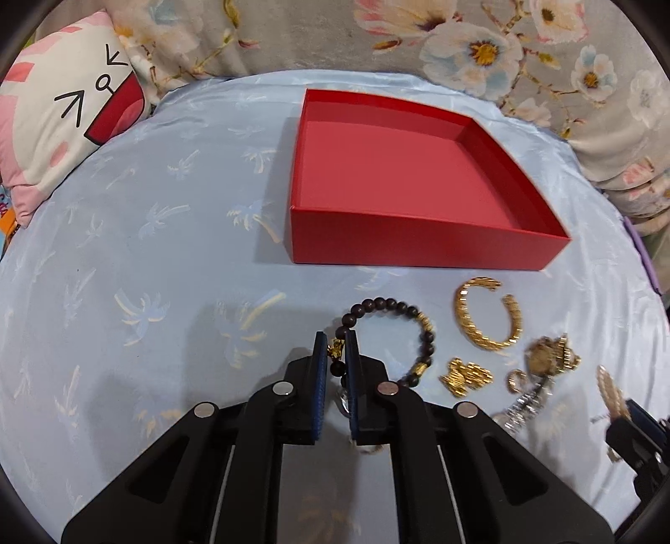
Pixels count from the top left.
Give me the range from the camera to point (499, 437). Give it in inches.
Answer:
1.9 in.
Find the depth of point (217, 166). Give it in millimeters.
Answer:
230 mm.
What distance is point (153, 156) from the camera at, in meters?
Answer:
0.238 m.
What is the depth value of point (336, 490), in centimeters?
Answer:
9.6 cm.
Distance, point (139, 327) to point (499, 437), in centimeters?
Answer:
19.0 cm.
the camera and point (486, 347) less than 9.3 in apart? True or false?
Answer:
True.
